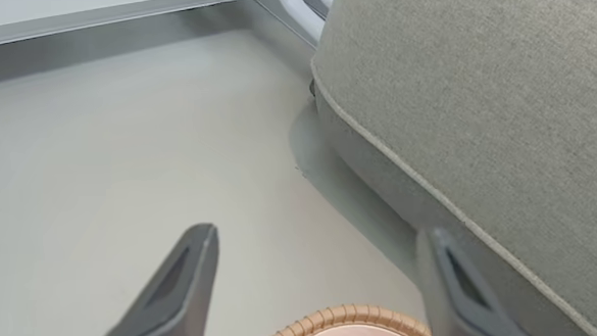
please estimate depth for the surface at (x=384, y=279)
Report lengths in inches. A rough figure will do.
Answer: Maybe 18 in.
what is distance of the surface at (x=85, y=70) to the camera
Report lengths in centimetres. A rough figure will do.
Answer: Approximately 55 cm.
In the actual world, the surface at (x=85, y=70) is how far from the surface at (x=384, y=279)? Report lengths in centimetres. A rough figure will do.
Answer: It's about 38 cm.
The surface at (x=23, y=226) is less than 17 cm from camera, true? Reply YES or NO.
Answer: NO
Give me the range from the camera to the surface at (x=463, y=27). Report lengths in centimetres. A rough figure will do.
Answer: Maybe 36 cm.
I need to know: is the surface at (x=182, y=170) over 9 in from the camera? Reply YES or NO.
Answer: YES
